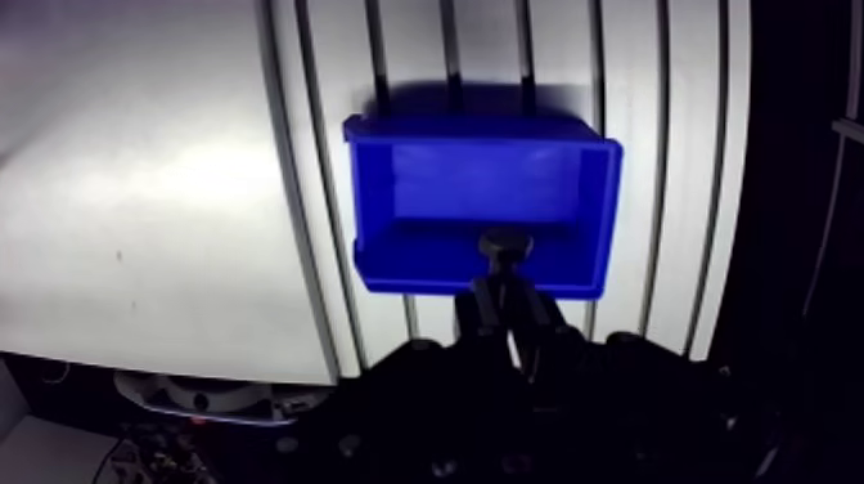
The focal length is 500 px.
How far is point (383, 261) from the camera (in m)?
0.334
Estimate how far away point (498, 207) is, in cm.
35.8
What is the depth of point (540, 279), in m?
0.313
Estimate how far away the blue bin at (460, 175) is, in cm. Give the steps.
Physical size ≈ 17.0 cm
Edges: (354, 201), (615, 209)
Size in the image = √((615 − 354)² + (209 − 201)²) = 261 px
Depth = focal length × physical size ÷ size in the image = 500 × 17.0 ÷ 261 = 32.6 cm
